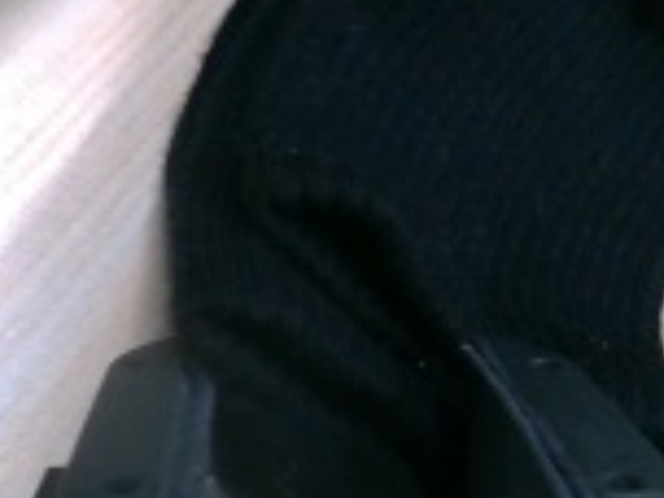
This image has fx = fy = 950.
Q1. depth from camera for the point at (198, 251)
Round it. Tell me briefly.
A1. The depth of the point at (198, 251) is 11 centimetres.

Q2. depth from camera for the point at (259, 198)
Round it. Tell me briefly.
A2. The depth of the point at (259, 198) is 11 centimetres.

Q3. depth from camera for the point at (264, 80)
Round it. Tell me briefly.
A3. The depth of the point at (264, 80) is 12 centimetres.

